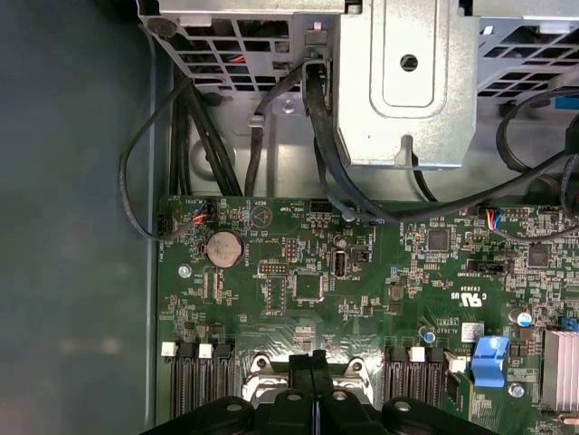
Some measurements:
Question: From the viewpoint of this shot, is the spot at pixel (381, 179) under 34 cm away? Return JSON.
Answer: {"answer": true}

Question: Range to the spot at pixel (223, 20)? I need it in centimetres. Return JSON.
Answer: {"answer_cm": 13.3}

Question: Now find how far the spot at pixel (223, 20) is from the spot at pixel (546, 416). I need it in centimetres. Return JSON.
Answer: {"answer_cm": 26.6}

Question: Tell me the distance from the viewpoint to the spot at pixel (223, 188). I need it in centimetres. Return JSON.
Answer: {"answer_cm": 21.8}

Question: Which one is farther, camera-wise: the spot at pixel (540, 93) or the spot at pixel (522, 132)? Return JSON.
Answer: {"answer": "spot at pixel (522, 132)"}

